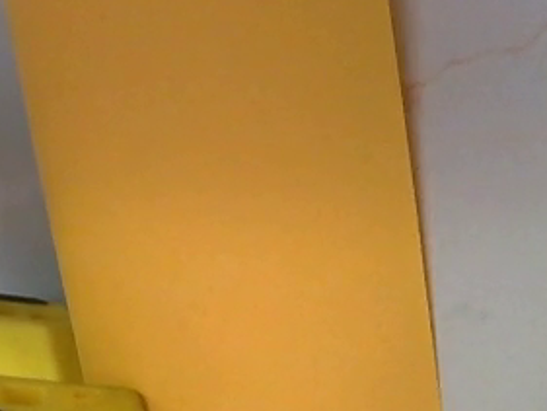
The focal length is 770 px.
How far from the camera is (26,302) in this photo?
22.9 cm

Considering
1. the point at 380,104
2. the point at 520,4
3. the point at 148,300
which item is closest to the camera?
the point at 520,4

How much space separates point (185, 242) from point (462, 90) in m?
0.073

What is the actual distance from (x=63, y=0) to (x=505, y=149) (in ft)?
0.381

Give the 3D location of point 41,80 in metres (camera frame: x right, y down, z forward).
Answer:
(-0.060, -0.032, 0.200)

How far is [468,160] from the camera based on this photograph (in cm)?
13.3

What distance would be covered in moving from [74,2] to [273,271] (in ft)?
0.269

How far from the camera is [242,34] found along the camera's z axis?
16.0cm

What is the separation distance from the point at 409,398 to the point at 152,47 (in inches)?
3.70

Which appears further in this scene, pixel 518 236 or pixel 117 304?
pixel 117 304

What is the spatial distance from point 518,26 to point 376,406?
0.077 metres

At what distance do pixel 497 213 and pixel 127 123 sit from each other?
90 mm

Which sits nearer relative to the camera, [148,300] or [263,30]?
[263,30]

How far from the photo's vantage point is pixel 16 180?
246 millimetres

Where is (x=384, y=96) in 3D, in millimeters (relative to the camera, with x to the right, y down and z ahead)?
(20, -19, 142)

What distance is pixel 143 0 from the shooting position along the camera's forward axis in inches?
6.88

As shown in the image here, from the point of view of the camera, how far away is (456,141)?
0.439 ft

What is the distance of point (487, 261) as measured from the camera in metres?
0.134

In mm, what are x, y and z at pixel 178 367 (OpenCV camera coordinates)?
(-23, 40, 185)

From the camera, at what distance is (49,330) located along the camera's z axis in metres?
0.213

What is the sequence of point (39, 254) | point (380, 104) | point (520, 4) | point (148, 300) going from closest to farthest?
point (520, 4) < point (380, 104) < point (148, 300) < point (39, 254)

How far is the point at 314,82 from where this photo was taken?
0.496 ft

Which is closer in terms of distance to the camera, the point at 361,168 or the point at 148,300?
the point at 361,168
